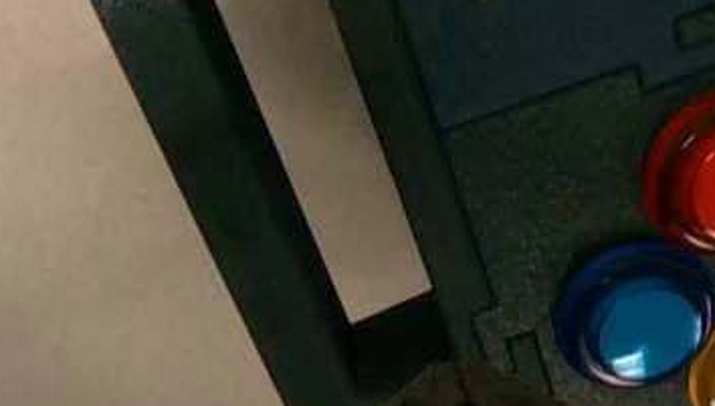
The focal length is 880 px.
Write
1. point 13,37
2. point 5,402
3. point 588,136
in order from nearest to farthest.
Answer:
point 588,136, point 13,37, point 5,402

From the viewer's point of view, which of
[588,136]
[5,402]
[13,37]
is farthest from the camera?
[5,402]

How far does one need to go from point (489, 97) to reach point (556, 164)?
0.018 meters

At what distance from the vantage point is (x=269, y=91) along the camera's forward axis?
0.247 m

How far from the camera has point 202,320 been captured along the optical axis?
27.1 centimetres

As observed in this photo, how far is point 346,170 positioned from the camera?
256mm

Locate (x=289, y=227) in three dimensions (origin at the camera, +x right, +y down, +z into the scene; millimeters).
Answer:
(-12, 5, 167)

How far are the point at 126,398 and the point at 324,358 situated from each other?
12.9 cm

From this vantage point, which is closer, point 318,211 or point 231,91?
point 231,91

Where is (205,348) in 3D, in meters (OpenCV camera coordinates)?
(-0.047, 0.046, 0.274)

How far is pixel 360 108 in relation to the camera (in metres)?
0.250

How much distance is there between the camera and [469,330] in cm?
17.2

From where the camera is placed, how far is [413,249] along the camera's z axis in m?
0.266

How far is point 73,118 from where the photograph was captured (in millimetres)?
248

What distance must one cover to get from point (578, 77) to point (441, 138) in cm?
2.6

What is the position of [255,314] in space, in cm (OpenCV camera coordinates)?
(-1.9, 2.2, 17.0)

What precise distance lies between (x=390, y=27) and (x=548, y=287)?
0.059 metres

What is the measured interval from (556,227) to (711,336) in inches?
1.65

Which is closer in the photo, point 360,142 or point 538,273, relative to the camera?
point 538,273

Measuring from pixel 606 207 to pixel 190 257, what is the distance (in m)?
0.140

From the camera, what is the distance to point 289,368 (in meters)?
0.174

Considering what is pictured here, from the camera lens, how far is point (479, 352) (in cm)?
17.4
